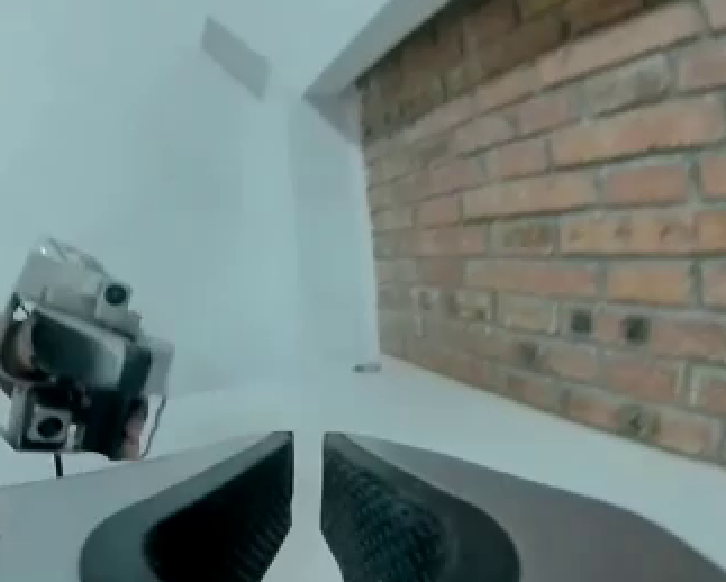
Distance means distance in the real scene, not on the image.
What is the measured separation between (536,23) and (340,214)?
0.57 metres

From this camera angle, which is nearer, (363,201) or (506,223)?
(506,223)

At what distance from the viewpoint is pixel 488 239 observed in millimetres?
570

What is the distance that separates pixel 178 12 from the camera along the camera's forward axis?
27.82 inches

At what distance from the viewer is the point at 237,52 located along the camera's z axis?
76.0 cm

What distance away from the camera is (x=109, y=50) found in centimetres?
63.8

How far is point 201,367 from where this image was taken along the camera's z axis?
0.80 m

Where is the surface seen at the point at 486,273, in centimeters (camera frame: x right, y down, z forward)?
(21.5, -3.0, 58.4)

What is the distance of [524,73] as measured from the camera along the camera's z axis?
1.467 feet

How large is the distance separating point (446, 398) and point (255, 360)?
496mm

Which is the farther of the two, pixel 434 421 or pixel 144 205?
pixel 144 205

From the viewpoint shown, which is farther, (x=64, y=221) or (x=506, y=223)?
(x=64, y=221)

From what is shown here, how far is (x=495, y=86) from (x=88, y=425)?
2.153 ft

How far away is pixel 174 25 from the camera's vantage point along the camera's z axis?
707 millimetres

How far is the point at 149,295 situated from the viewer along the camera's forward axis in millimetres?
744

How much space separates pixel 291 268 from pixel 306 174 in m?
0.24

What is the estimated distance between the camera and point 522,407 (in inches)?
21.42

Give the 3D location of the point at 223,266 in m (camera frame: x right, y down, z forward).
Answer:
(-0.352, -0.062, 0.815)

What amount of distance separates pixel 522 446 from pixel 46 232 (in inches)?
42.46

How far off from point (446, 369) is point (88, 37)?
1244mm

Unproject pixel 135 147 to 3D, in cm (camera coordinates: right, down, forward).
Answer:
(-56.7, -36.6, 70.4)
